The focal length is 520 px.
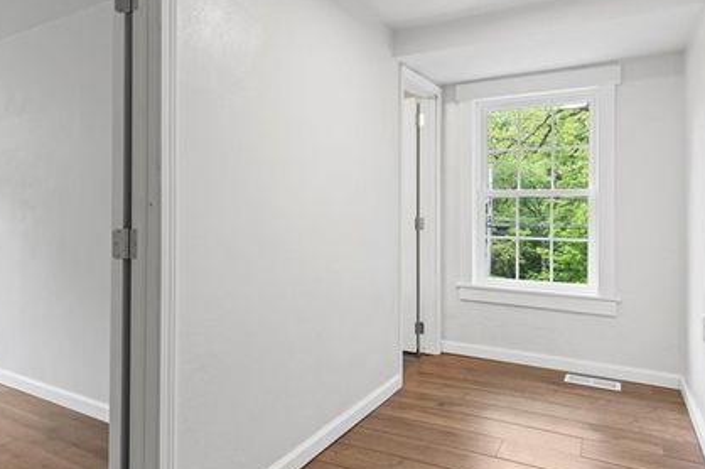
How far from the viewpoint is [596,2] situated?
2.89 metres

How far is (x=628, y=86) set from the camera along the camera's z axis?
3.71 metres

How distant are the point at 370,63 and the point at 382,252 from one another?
3.78ft

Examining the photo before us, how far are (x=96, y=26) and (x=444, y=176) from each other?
280cm

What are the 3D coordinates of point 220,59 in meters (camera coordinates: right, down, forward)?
(-0.50, -0.65, 1.88)

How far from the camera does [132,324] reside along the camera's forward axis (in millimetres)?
1705

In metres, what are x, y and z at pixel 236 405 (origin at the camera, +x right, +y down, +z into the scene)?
(-0.46, 0.66, 2.03)

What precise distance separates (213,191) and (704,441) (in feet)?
8.69

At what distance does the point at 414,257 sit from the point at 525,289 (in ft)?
2.87

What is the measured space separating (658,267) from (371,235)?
2.02 meters

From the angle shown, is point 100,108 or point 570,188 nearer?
point 100,108

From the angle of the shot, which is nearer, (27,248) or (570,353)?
(27,248)

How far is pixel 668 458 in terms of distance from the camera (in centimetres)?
270

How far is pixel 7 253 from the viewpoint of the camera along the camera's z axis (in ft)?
10.8

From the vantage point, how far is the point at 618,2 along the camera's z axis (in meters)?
2.85

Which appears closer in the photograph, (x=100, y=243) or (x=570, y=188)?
(x=100, y=243)

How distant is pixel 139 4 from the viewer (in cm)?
163

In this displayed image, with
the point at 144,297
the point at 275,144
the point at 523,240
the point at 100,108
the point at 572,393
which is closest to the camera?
the point at 144,297

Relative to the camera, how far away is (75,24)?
2880 mm

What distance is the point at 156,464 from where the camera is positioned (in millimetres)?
1677

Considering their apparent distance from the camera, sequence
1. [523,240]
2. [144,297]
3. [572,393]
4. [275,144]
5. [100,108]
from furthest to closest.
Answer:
[523,240]
[572,393]
[100,108]
[275,144]
[144,297]

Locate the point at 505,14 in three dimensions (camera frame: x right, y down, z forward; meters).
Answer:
(0.89, -1.30, 3.09)

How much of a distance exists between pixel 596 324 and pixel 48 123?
12.9 feet
